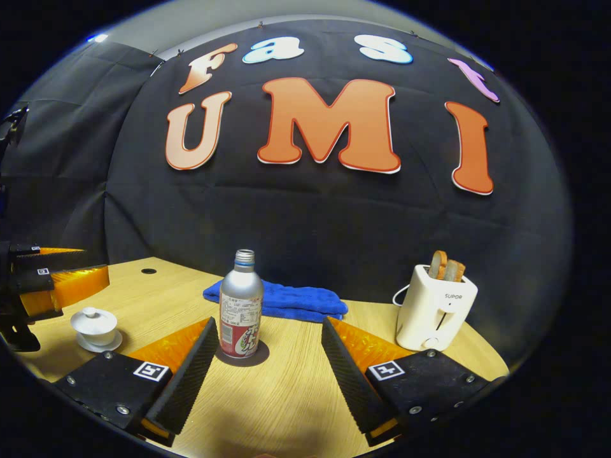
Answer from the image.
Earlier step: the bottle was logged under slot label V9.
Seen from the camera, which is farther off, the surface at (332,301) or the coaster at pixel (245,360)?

the surface at (332,301)

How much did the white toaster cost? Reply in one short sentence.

The photo can't tell us the toaster's price.

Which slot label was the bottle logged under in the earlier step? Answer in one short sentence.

The bottle was logged under slot label V9.

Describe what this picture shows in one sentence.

A robot gripper's two fingers reach over a wooden table holding a metal bottle, a folded blue cloth, a white toaster with bread and a small white object, with the letters "Fast UMI" on a black backdrop behind.

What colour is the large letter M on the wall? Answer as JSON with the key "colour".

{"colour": "orange"}

